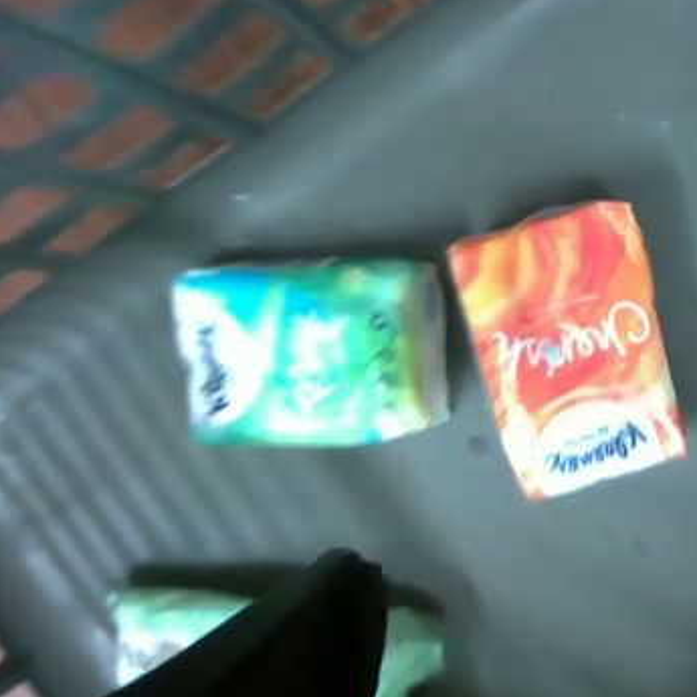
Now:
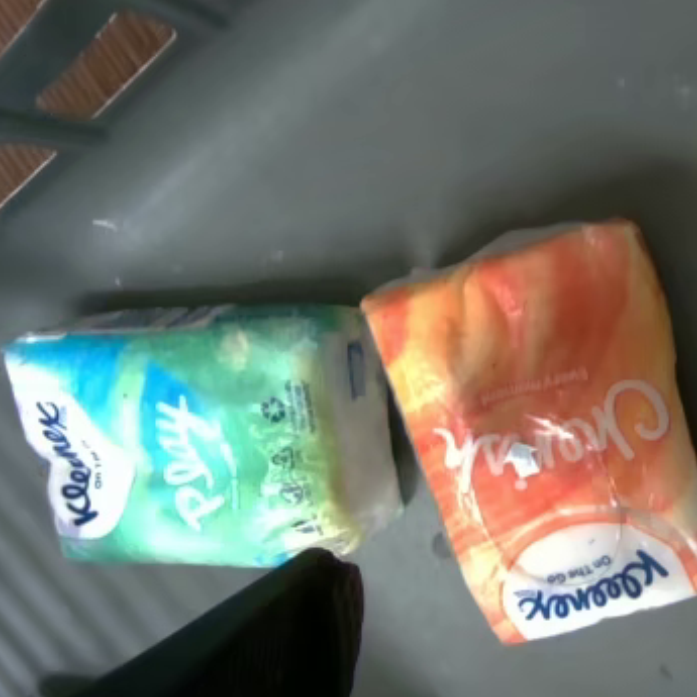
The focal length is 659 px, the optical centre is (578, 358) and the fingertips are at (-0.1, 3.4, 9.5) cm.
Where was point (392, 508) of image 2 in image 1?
[444, 411]
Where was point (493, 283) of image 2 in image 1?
[539, 236]
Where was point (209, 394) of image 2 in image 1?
[333, 309]
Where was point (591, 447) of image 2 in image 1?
[599, 347]
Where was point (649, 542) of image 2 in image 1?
[635, 416]
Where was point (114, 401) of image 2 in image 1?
[259, 315]
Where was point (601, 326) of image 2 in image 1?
[608, 265]
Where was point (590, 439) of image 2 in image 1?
[599, 341]
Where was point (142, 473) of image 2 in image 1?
[270, 372]
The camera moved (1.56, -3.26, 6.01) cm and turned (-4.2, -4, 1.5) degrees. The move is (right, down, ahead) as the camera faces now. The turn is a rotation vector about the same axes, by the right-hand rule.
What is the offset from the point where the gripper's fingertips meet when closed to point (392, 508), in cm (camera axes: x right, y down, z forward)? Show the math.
Same point in image 1: (444, 411)
Lens distortion: small
Without the rotation = (444, 411) rotated by (4.2, 4, -1.5) degrees = (492, 365)
Shift in y = 365 - 508 = -143 px
Pixels from centre = 365 - 358 = 7 px
Depth = (focal length × move down - pixels from centre × move ahead) / shift = (659 × (-3.26) - 7 × 6.01) / (-143) = (-2148.34 - 42.07) / (-143) = -2190.41 / (-143) = 15.3 cm
Right of the camera = (x - centre x) × depth / focal length = (392 - 578) × 15.3 / 659 = -4.3 cm
Down from the camera = (y - centre y) × depth / focal length = (508 - 358) × 15.3 / 659 = 3.5 cm
Offset = (right, down, depth) - fingertips = (-4.3, 3.5, 15.3) - (-0.1, 3.4, 9.5) = (-4.2, 0.1, 5.8) cm
Between the fingers? no
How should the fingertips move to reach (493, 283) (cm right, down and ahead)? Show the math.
Same point in image 1: (539, 236)
Lens distortion: small
Without the rotation = (539, 236) rotated by (4.2, 4, -1.5) degrees = (581, 186)
Shift in y = 186 - 283 = -97 px
Pixels from centre = 186 - 358 = -172 px
Depth = (focal length × move down - pixels from centre × move ahead) / shift = (659 × (-3.26) - (-172) × 6.01) / (-97) = (-2148.34 - (-1033.72)) / (-97) = -1114.62 / (-97) = 11.5 cm
Right of the camera = (x - centre x) × depth / focal length = (493 - 578) × 11.5 / 659 = -1.5 cm
Down from the camera = (y - centre y) × depth / focal length = (283 - 358) × 11.5 / 659 = -1.3 cm
Offset = (right, down, depth) - fingertips = (-1.5, -1.3, 11.5) - (-0.1, 3.4, 9.5) = (-1.4, -4.7, 2.0) cm
Between the fingers? no
